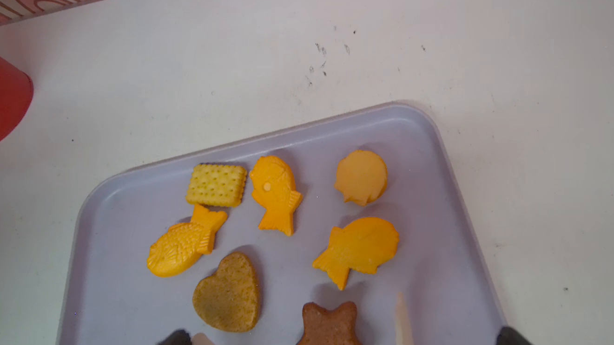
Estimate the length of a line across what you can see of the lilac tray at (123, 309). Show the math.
Actual size ≈ 32.8 cm
Edge pixels: (69, 279), (487, 274)
Size in the image = sqrt((487 - 69)^2 + (279 - 274)^2) = 418 px
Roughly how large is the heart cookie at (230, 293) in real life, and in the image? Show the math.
Actual size ≈ 4.9 cm
Edge pixels: (212, 275), (257, 321)
Size in the image = sqrt((257 - 212)^2 + (321 - 275)^2) = 64 px
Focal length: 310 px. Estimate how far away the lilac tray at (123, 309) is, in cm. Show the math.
Depth = focal length * actual size / size in the image = 310 * 32.8 / 418 = 24.3 cm
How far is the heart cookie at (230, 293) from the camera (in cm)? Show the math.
Depth = focal length * actual size / size in the image = 310 * 4.9 / 64 = 23.7 cm
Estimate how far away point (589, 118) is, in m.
0.258
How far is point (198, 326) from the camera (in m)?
0.233
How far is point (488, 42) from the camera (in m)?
0.302
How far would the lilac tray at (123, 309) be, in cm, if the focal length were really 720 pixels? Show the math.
Depth = focal length * actual size / size in the image = 720 * 32.8 / 418 = 56.5 cm
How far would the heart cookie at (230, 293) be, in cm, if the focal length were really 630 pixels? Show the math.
Depth = focal length * actual size / size in the image = 630 * 4.9 / 64 = 48.2 cm
